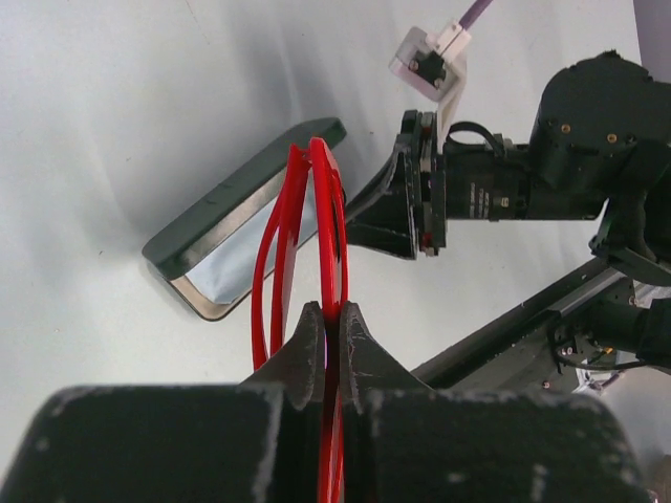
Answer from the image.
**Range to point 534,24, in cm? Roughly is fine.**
50 cm

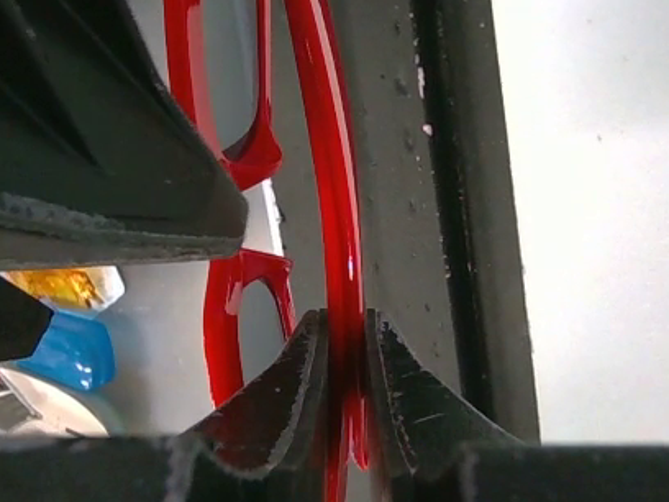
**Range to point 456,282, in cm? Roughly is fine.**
35 cm

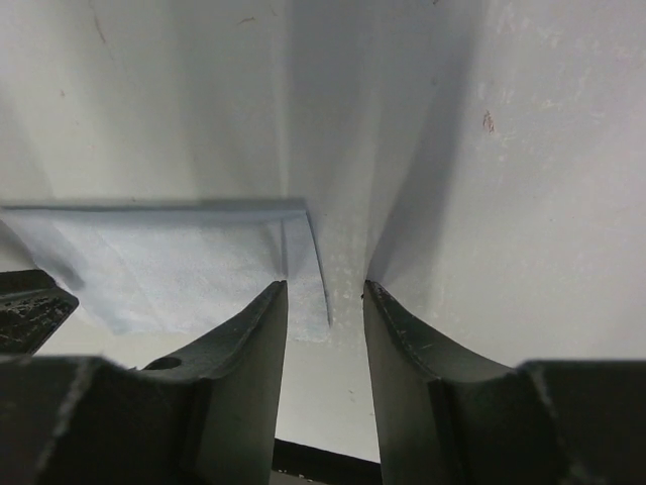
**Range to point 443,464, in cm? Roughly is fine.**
6 cm

